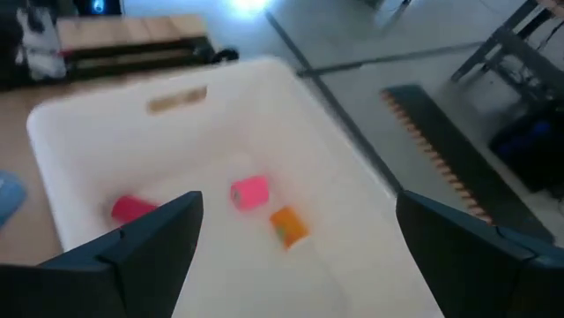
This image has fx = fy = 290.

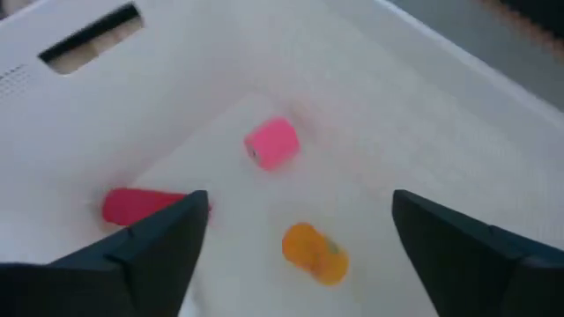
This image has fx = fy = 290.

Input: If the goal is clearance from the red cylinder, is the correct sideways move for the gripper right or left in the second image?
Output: right
